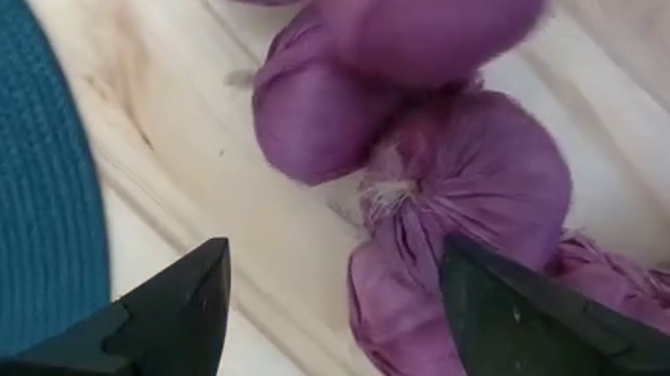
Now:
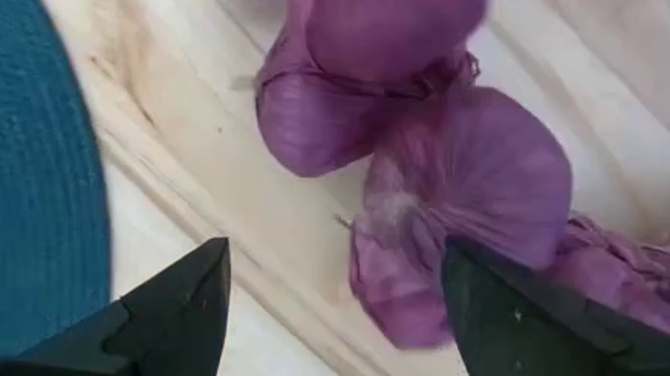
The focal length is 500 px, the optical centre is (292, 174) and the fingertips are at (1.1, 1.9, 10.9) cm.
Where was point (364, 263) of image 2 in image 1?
[365, 303]
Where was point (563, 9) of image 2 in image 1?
[586, 20]
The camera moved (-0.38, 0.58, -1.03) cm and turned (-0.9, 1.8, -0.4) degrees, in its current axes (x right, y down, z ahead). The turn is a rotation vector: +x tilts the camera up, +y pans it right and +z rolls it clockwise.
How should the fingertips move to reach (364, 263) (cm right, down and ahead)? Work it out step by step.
Match in image 1: (365, 303)
Lens distortion: small
Corrected for the turn = (365, 303) rotated by (0.9, -1.8, 0.4) degrees = (348, 295)
Parallax in y = 295 − 263 = 32 px
Pixels from centre = 295 − 174 = 121 px
Depth = (focal length × move down − pixels from centre × move ahead) ÷ parallax = (500 × 0.58 − 121 × (-1.03)) ÷ 32 = (290 − (-124.63)) ÷ 32 = 414.63 ÷ 32 = 13.0 cm
Right of the camera = (x − centre x) × depth ÷ focal length = (364 − 292) × 13.0 ÷ 500 = 1.9 cm
Down from the camera = (y − centre y) × depth ÷ focal length = (263 − 174) × 13.0 ÷ 500 = 2.3 cm
From the fingertips = (right, down, depth) − fingertips = (1.9, 2.3, 13.0) − (1.1, 1.9, 10.9) = (0.8, 0.4, 2.1) cm
Between the fingers? no
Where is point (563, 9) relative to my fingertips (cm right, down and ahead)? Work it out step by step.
Match in image 1: (586, 20)
Lens distortion: small
Corrected for the turn = (586, 20) rotated by (0.9, -1.8, 0.4) degrees = (568, 16)
Parallax in y = 16 − 9 = 7 px, too small to triangulate
Depth ≈ 17.1 cm
Right of the camera = (x − centre x) × depth ÷ focal length = (563 − 292) × 17.1 ÷ 500 = 9.3 cm
Down from the camera = (y − centre y) × depth ÷ focal length = (9 − 174) × 17.1 ÷ 500 = -5.6 cm
From the fingertips = (right, down, depth) − fingertips = (9.3, -5.6, 17.1) − (1.1, 1.9, 10.9) = (8.2, -7.5, 6.2) cm
Between the fingers? no
